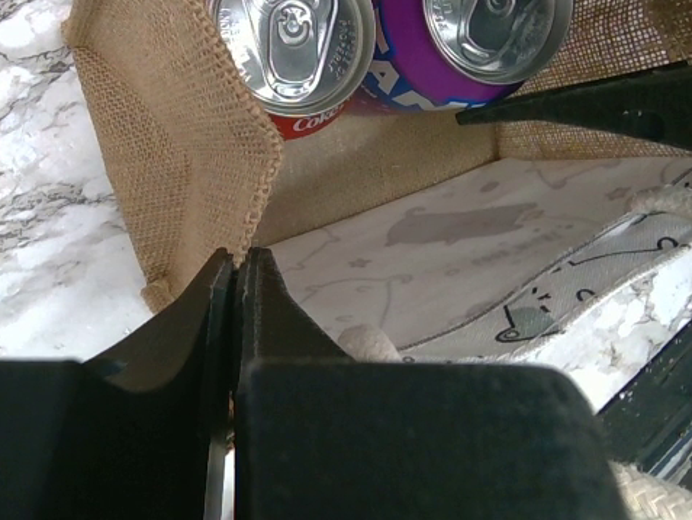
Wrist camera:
> How far must I translate sideways so my jaws align with the purple can? (Unit: inches) Answer in JSON. Use signs: + is left.
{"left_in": -2.9}
> The purple can — how far ahead of the fingertips along the approach axis? (Unit: inches) Answer in JSON.
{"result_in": 3.1}
